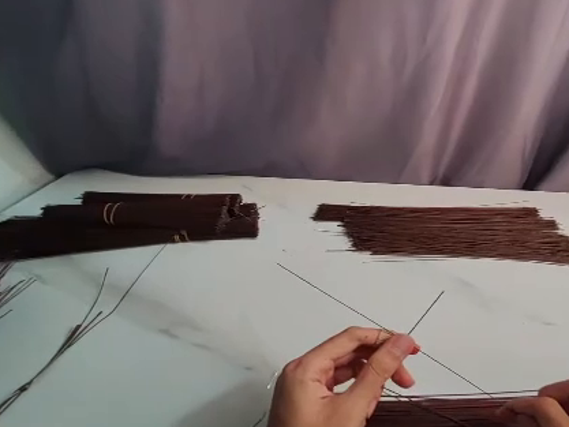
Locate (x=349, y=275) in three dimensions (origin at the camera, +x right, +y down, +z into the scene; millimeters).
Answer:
(74, 89, 478)

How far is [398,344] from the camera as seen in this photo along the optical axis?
296 millimetres

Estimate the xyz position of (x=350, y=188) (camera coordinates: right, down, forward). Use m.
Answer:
(0.102, -0.050, 0.637)

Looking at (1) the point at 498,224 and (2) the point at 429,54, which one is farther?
(1) the point at 498,224

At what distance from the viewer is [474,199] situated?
567 millimetres

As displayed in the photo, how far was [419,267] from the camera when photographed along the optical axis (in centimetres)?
47.8

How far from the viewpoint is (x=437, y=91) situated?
470mm

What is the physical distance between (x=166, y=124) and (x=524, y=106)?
0.479 meters

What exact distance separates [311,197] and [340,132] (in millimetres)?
138

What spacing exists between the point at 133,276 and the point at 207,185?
22.2 cm

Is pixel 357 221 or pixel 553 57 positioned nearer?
pixel 553 57

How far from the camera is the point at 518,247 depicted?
0.482 m

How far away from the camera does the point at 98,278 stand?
53.5 centimetres

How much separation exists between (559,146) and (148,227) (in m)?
0.568

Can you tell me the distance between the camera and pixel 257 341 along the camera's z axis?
0.432m

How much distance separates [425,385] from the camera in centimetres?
35.9

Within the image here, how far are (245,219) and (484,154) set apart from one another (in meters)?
0.344

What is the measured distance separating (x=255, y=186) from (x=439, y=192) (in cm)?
27.8

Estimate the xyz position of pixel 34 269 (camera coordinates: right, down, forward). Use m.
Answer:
(-0.263, 0.075, 0.564)

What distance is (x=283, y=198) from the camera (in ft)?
2.089

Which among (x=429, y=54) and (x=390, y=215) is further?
(x=390, y=215)
